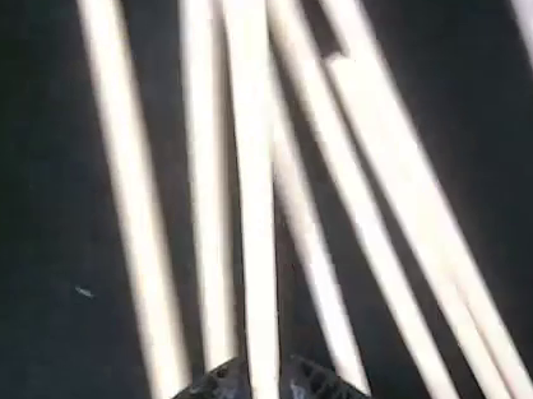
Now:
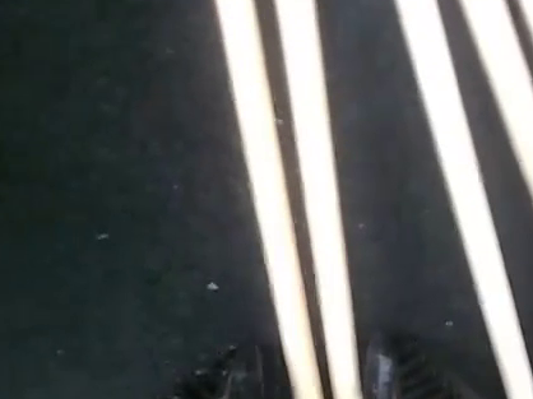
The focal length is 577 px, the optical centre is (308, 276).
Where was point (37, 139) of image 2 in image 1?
out of view
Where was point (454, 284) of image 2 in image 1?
[298, 284]
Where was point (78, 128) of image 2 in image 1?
out of view
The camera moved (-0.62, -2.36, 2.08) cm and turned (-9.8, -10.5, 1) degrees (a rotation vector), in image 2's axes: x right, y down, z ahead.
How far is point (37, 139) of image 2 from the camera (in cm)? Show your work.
Match in image 1: out of view, so can't triangulate
Depth: about 10.3 cm
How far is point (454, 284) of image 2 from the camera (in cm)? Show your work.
Match in image 1: (298, 284)
Lens distortion: small
Corrected for the turn = (298, 284) rotated by (9.8, 10.5, -1) degrees = (405, 183)
Disparity in y = 183 - 284 = -101 px
Pixels from centre = 183 - 276 = -93 px
Depth = (focal length * move down - pixels from centre * move ahead) / disparity = (577 * (-2.36) - (-93) * 2.08) / (-101) = (-1361.72 - (-193.44)) / (-101) = -1168.28 / (-101) = 11.6 cm
